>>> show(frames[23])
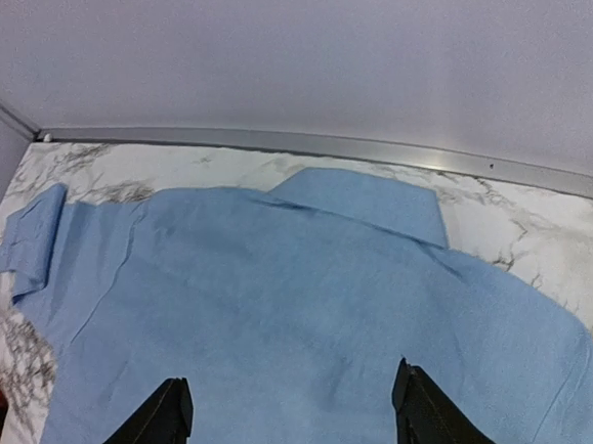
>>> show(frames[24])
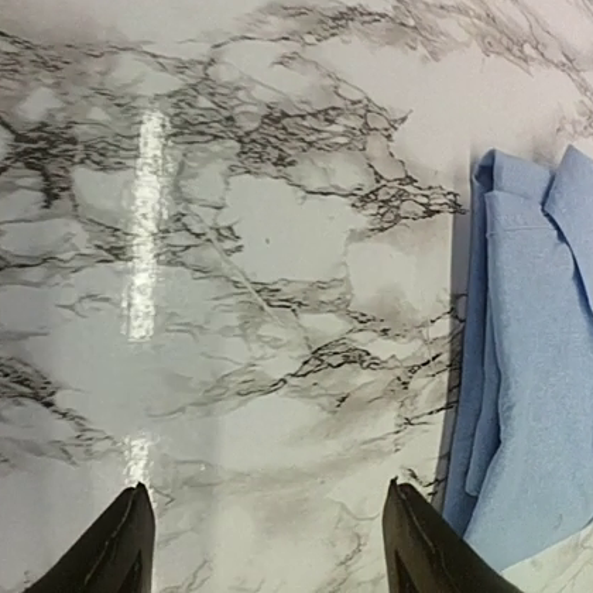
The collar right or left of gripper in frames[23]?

Right

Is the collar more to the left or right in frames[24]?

Right

